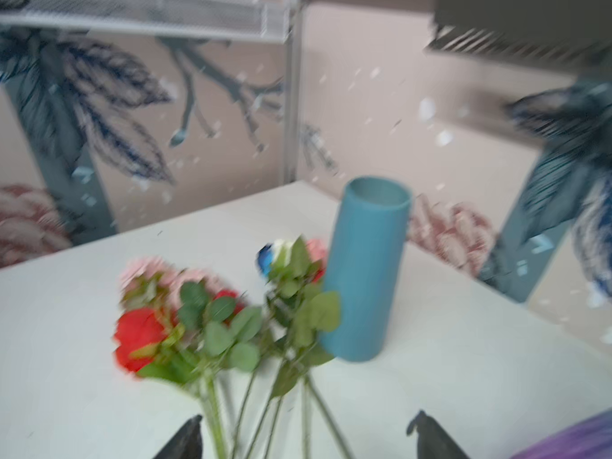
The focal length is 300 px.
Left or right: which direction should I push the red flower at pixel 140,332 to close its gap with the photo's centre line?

right

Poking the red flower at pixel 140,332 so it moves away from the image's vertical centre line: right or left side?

right

